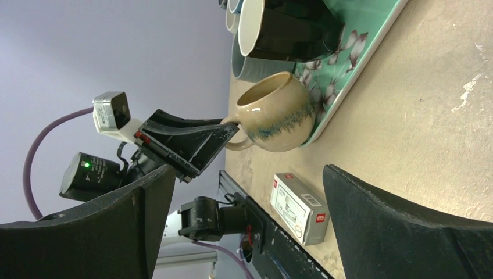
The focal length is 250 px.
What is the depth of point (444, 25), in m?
0.202
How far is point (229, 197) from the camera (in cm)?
72.8
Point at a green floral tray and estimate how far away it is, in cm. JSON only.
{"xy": [327, 75], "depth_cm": 33.4}
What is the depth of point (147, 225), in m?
0.110
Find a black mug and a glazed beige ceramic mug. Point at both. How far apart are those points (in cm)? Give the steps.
Black mug: at (290, 29), depth ≈ 27.7 cm
Glazed beige ceramic mug: at (274, 115), depth ≈ 30.3 cm
Gap in the image plane ≈ 9.4 cm
Depth gap = 30.3 − 27.7 = 2.6 cm
Distance = √(gap in the image plane² + depth gap²) = √(9.4² + 2.6²) = 9.8 cm
